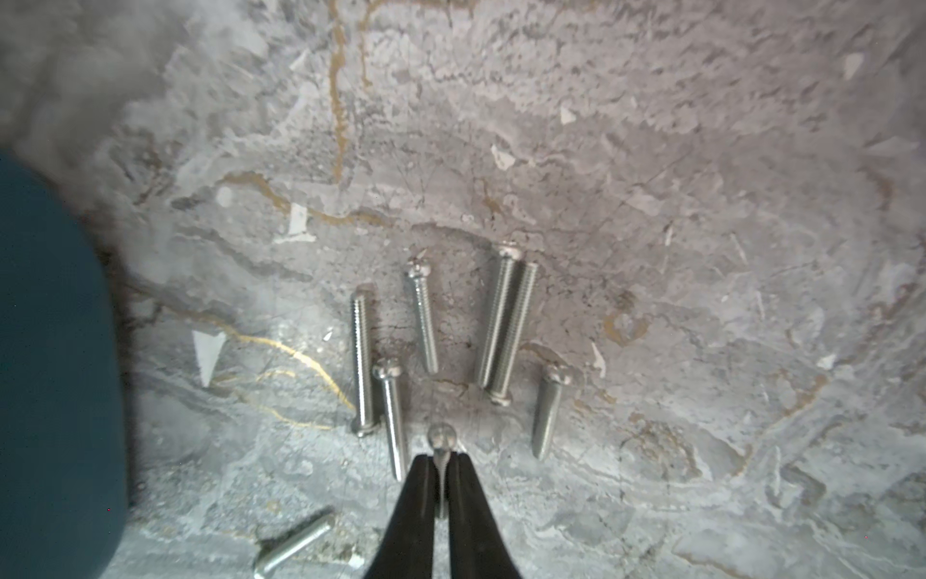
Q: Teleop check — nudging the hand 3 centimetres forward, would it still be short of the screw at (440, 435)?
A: no
